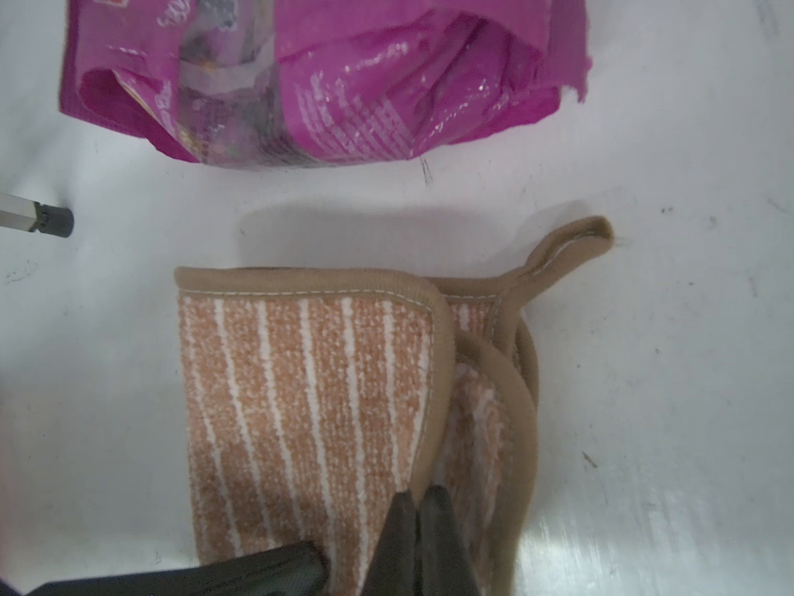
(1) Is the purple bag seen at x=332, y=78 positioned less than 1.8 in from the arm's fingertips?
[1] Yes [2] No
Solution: [2] No
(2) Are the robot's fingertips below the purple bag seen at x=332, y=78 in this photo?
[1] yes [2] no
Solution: [1] yes
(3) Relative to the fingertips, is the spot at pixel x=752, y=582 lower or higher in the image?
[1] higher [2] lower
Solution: [2] lower
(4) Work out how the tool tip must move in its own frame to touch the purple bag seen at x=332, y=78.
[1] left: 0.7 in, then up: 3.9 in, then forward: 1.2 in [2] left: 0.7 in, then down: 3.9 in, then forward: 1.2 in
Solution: [1] left: 0.7 in, then up: 3.9 in, then forward: 1.2 in
